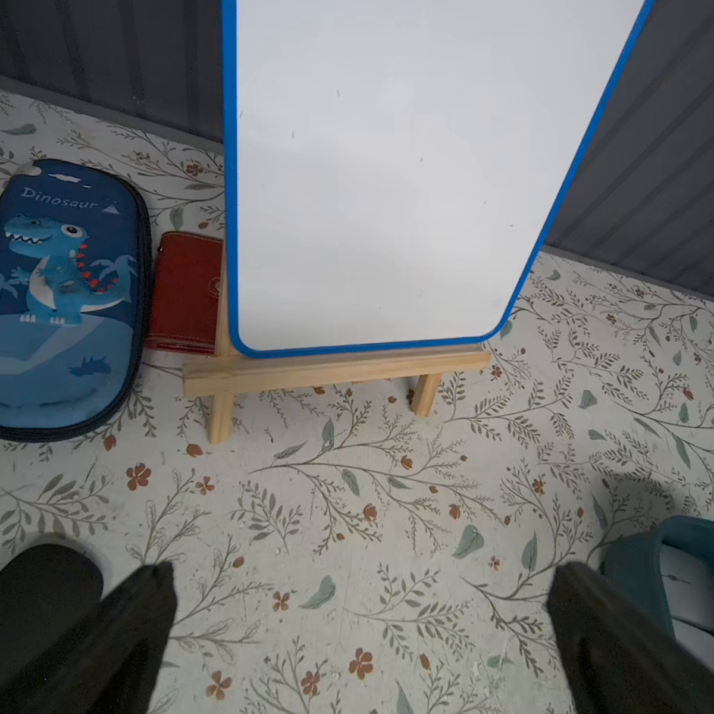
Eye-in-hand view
**Is the blue case seen at (57, 308) out of reach for the gripper fingertips if they can only go 70 centimeters in a straight line?**
no

**Does the straight-line distance between the gripper's fingertips and the red wallet exceed 60 centimeters?**
no

